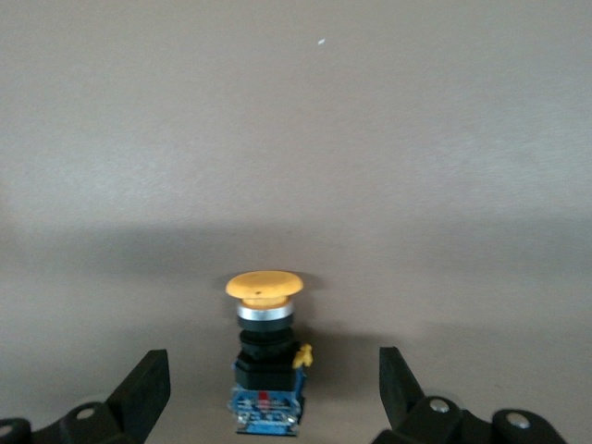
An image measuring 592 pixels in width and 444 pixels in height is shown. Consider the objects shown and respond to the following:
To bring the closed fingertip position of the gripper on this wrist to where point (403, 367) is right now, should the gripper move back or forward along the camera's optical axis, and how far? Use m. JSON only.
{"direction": "back", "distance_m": 0.036}

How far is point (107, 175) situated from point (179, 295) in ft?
0.28

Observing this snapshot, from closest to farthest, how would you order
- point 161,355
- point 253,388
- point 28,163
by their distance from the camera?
point 161,355
point 253,388
point 28,163

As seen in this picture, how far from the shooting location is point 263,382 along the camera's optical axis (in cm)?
17.2

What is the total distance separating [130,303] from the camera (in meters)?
0.22

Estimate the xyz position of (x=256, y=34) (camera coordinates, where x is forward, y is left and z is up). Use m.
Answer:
(0.196, 0.023, 0.104)

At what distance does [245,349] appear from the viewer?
0.18 m

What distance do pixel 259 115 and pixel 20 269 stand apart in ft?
0.60

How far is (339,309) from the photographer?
19.7cm

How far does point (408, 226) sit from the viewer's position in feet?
0.62

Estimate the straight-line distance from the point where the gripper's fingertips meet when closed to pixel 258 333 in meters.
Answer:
0.02

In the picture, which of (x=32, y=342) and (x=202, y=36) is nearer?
(x=202, y=36)

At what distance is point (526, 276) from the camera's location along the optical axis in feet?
0.59

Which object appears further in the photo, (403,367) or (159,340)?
(159,340)

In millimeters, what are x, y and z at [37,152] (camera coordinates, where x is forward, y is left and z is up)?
(221, 163, 45)

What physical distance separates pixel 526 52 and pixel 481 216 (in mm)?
84

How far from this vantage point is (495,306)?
0.18 meters

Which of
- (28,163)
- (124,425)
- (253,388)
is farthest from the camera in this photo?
(28,163)

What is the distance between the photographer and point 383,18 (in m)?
0.19

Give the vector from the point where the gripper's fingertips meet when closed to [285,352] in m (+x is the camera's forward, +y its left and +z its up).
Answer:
(0.016, -0.004, -0.005)

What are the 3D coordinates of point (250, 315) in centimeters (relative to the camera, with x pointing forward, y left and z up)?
(17.4, 2.3, -4.5)

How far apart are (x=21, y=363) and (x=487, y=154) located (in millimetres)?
307

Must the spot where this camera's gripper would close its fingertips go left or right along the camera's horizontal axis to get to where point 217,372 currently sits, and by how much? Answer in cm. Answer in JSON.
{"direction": "left", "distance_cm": 3.7}

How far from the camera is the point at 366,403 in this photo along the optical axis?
7.76 inches

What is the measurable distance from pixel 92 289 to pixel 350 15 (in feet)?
0.72

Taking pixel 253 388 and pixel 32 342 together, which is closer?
pixel 253 388
